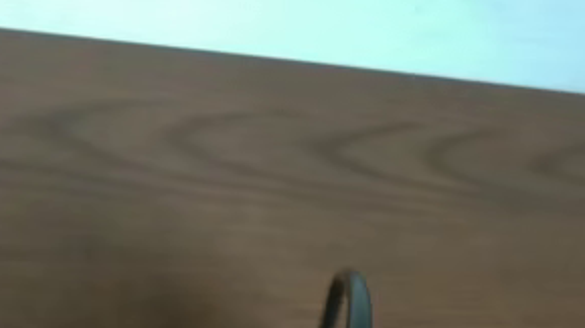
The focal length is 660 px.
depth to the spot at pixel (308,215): 469 mm
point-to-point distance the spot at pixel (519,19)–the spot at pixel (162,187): 339 mm
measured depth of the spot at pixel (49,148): 460 mm
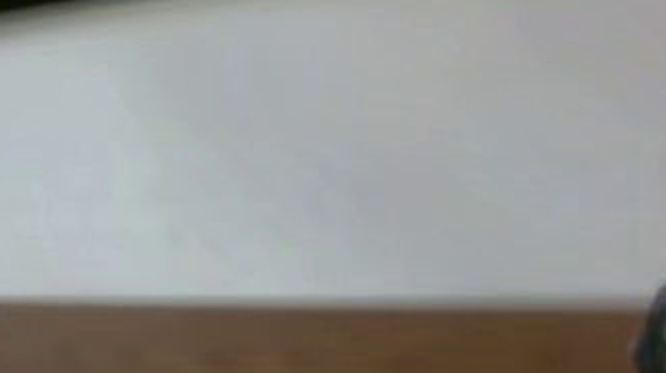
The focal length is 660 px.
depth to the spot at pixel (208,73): 721 mm
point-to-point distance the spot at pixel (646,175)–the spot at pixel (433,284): 247 mm
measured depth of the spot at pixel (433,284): 753 mm
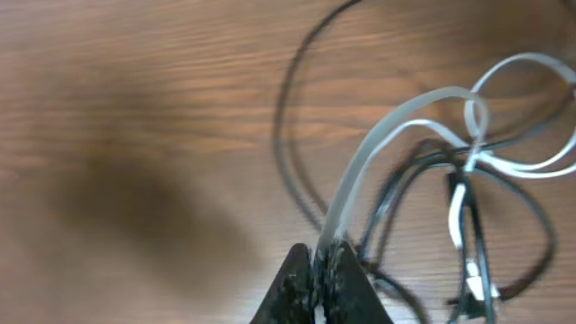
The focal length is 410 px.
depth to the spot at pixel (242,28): 393 mm
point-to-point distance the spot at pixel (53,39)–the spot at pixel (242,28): 223 mm
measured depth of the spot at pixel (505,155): 316 mm
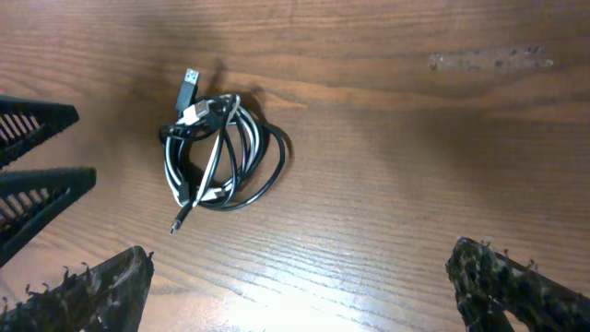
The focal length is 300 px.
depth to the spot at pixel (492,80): 224 mm
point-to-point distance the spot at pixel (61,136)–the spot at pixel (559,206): 494 mm
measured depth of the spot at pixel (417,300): 217 mm
